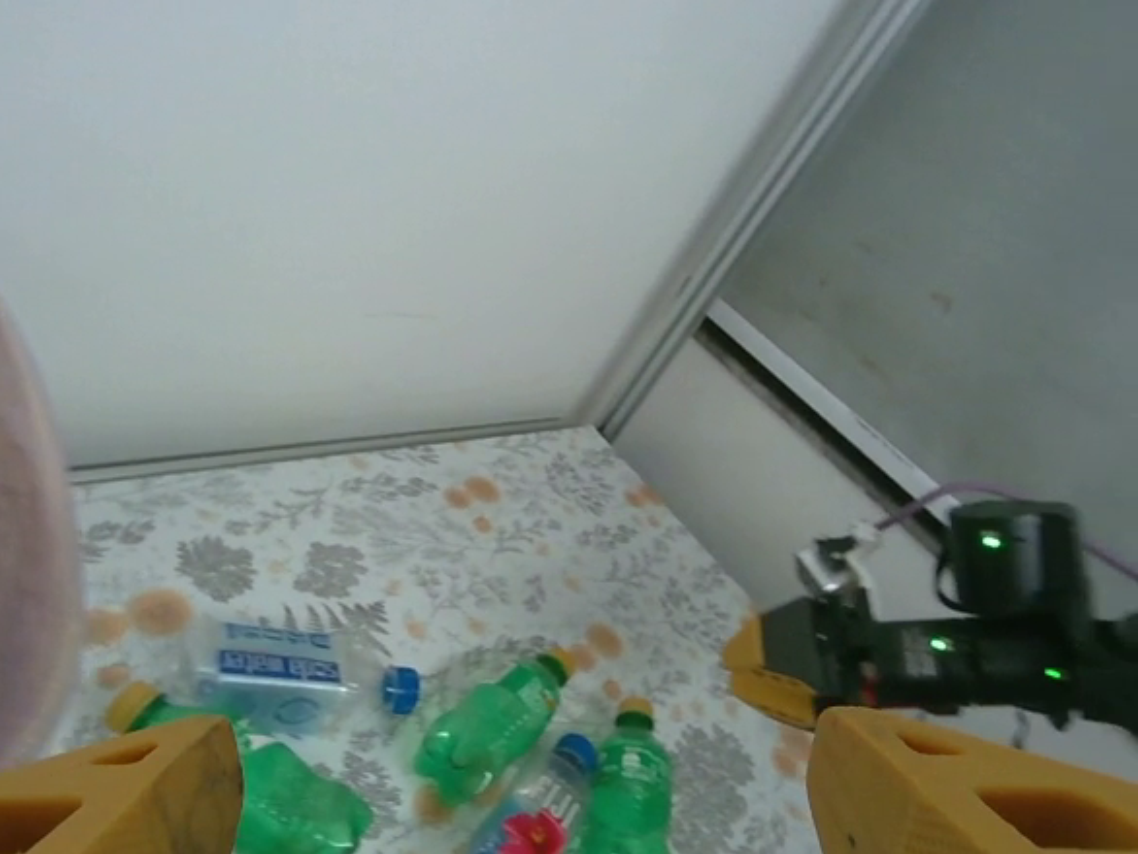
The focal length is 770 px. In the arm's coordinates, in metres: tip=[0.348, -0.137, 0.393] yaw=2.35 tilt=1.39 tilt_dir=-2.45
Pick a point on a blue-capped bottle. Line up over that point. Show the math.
Blue-capped bottle: at (523, 839)
Where the gripper would land: below the image
Offset right in the image ≈ 0.164 m
Offset up in the image ≈ 0.179 m
Image right, in the arm's axes = (cos(yaw), sin(yaw)) = (cos(2.35), sin(2.35)) = (-0.703, 0.711)
Image up, in the arm's axes = (-sin(yaw), cos(yaw)) = (-0.711, -0.703)
Move = offset right × image right + offset up × image up = 0.164 × (-0.703, 0.711) + 0.179 × (-0.711, -0.703) = (-0.243, -0.009) m
New position = tip + move = (0.348, -0.137) + (-0.243, -0.009) = (0.105, -0.146) m
Distance to move = √((-0.243)² + (-0.009)²) = 0.243 m
Lined up before moving (within 0.02 m)? 0.243 ≥ 0.02, so no
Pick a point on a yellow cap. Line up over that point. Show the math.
Yellow cap: at (134, 699)
Where the gripper would land: below the image
Offset right in the image ≈ -0.076 m
Offset up in the image ≈ 0.210 m
Image right, in the arm's axes = (cos(yaw), sin(yaw)) = (cos(2.35), sin(2.35)) = (-0.703, 0.711)
Image up, in the arm's axes = (-sin(yaw), cos(yaw)) = (-0.711, -0.703)
Move = offset right × image right + offset up × image up = -0.076 × (-0.703, 0.711) + 0.210 × (-0.711, -0.703) = (-0.096, -0.202) m
New position = tip + move = (0.348, -0.137) + (-0.096, -0.202) = (0.252, -0.339) m
Distance to move = √((-0.096)² + (-0.202)²) = 0.224 m
Lined up before moving (within 0.02 m)? 0.224 ≥ 0.02, so no
